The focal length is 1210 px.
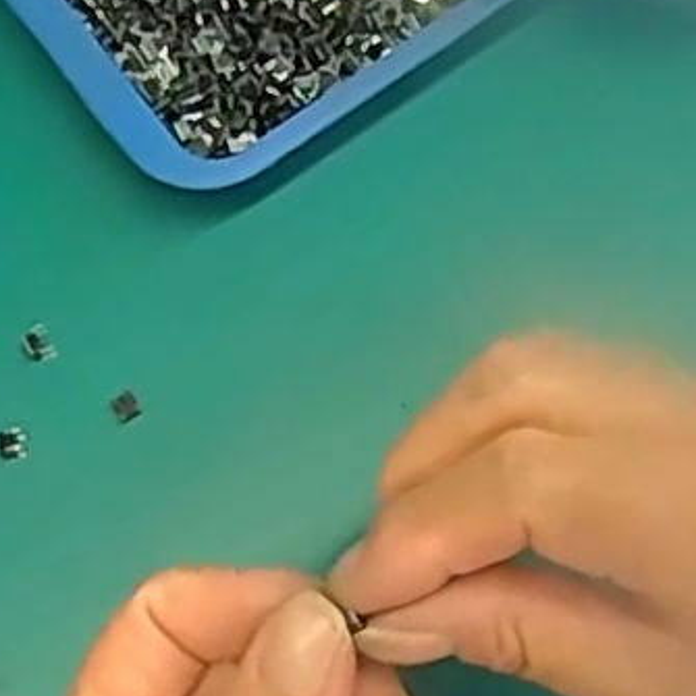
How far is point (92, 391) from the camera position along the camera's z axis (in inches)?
12.71

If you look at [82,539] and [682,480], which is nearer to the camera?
[682,480]

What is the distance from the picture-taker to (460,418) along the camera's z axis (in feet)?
0.690

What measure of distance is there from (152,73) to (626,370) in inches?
6.83

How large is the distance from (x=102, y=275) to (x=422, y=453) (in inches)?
5.79

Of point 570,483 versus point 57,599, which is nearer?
point 570,483

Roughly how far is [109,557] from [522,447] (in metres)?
0.149

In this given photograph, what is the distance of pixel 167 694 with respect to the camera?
0.229 meters

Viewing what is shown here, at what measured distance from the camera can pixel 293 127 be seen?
0.321m

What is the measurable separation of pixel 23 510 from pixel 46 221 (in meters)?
0.080

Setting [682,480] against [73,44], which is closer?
[682,480]

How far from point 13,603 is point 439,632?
0.133m

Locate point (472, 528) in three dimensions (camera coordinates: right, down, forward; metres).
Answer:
(0.020, 0.030, 0.200)

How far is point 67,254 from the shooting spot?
0.330m

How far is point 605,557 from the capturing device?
197 mm

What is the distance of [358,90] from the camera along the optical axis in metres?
0.326

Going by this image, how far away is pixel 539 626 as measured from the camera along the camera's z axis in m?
0.213

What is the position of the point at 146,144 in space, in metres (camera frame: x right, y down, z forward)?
(-0.053, -0.054, 0.316)

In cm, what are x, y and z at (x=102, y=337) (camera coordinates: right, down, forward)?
(-6.6, -0.3, 32.7)

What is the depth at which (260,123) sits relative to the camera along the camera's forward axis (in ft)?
1.070

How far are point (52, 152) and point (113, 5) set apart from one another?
0.045 metres
